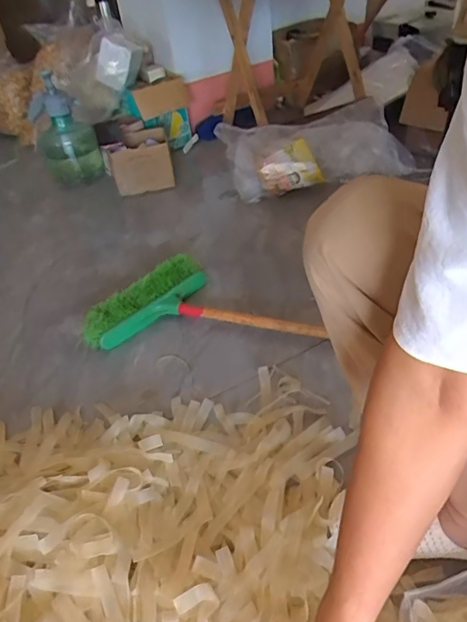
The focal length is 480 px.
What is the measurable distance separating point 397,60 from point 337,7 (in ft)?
0.745

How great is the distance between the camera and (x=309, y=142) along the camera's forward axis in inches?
46.67

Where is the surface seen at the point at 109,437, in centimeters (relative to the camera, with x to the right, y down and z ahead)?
(-18.2, 18.6, 70.4)

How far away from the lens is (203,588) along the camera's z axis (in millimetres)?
525

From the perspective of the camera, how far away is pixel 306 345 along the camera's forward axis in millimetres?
861

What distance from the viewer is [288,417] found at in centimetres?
73.5

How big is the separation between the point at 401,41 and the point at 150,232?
91.6cm

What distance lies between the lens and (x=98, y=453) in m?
0.691

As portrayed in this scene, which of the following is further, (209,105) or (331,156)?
(209,105)

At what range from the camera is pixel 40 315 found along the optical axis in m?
1.032

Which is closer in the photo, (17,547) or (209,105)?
(17,547)

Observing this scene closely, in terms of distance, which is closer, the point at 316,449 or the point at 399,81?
the point at 316,449

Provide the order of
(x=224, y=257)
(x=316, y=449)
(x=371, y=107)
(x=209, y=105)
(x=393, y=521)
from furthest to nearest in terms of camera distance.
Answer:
1. (x=209, y=105)
2. (x=371, y=107)
3. (x=224, y=257)
4. (x=316, y=449)
5. (x=393, y=521)

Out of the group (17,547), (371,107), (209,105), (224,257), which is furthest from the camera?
(209,105)

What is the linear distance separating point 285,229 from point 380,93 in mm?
509

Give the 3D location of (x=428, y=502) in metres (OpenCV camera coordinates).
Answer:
(0.137, 0.135, 0.335)

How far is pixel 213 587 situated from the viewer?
0.534 meters

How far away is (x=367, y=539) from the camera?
347mm

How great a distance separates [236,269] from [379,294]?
0.702 metres

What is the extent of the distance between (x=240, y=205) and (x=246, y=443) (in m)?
0.760

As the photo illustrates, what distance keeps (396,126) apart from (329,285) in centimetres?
109.2

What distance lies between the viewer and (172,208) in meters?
1.395

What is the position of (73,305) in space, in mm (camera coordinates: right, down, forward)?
(-364, -13, 1086)
